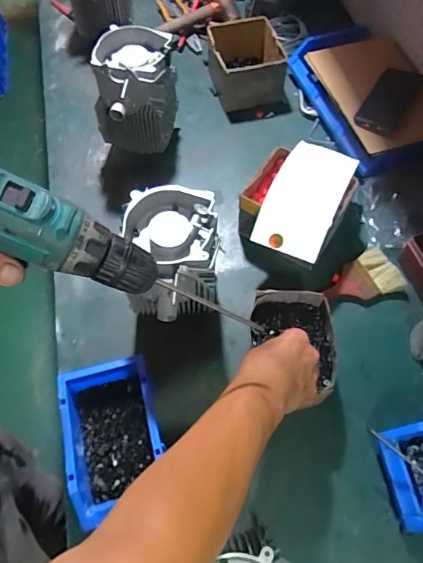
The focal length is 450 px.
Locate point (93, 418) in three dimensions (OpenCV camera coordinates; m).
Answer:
(-0.159, 0.182, 0.619)

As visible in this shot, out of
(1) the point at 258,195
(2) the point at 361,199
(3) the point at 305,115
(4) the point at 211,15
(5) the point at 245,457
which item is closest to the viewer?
(5) the point at 245,457

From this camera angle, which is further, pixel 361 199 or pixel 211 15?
pixel 211 15

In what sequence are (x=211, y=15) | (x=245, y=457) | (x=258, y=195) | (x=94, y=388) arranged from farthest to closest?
(x=211, y=15) > (x=258, y=195) > (x=94, y=388) > (x=245, y=457)

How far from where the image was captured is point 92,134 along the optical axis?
2.914ft

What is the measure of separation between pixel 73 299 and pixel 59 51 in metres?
0.639

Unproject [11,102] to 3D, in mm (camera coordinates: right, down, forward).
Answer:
(-899, -807, 1994)

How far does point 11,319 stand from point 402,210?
1.145 meters

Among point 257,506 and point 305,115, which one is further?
point 305,115

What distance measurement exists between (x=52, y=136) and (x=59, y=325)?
0.438 m

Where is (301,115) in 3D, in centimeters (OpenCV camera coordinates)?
(18.6, -34.5, 91.1)

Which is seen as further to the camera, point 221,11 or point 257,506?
point 221,11

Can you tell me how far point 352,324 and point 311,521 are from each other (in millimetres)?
284

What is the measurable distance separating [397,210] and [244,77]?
435mm

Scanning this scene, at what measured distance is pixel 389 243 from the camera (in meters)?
0.757

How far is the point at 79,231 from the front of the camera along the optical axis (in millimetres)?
325

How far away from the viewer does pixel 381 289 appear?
0.723m

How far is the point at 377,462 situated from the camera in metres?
0.613

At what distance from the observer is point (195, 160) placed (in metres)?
0.884

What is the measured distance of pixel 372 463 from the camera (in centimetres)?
61.4

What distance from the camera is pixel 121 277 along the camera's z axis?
349mm

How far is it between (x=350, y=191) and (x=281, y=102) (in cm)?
34.6

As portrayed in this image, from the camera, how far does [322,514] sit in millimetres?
600
